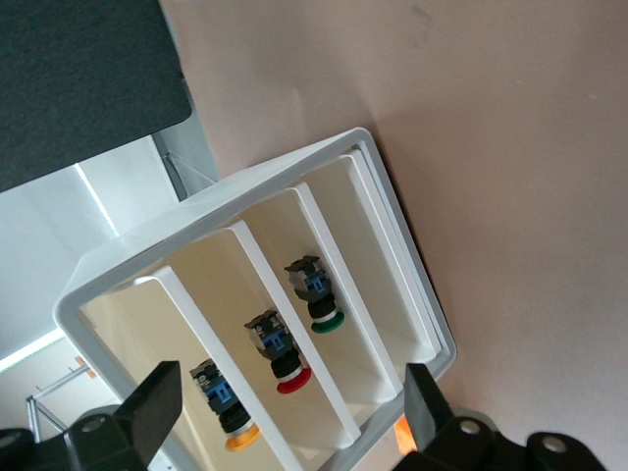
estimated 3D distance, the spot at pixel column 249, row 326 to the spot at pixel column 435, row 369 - 21.1 centimeters.
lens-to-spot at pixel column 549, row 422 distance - 37.3 centimeters.
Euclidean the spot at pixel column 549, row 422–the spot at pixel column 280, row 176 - 35.4 centimeters.
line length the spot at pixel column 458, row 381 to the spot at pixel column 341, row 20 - 41.9 centimeters.
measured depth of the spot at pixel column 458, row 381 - 46.6 centimeters.
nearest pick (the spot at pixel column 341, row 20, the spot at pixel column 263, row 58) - The spot at pixel column 341, row 20.
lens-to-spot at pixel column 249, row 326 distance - 36.9 centimeters.
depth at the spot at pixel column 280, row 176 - 30.9 centimeters.
